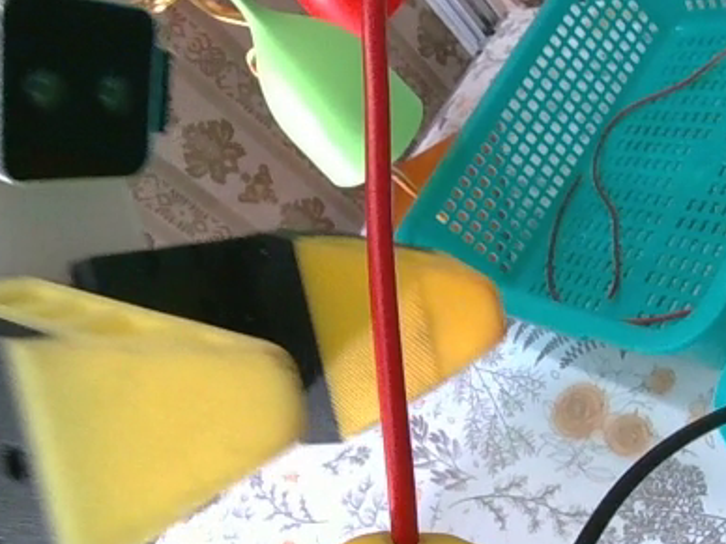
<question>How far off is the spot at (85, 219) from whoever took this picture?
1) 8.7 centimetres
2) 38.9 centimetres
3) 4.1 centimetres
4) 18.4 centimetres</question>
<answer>4) 18.4 centimetres</answer>
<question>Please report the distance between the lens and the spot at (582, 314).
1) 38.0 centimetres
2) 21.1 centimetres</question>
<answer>1) 38.0 centimetres</answer>
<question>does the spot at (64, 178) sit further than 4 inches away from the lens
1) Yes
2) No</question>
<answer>1) Yes</answer>
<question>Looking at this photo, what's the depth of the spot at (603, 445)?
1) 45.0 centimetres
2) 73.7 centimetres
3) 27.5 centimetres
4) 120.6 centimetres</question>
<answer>1) 45.0 centimetres</answer>
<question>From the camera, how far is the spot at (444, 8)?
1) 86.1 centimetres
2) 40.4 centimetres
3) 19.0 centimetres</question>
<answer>1) 86.1 centimetres</answer>
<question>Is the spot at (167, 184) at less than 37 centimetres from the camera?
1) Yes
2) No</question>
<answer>2) No</answer>
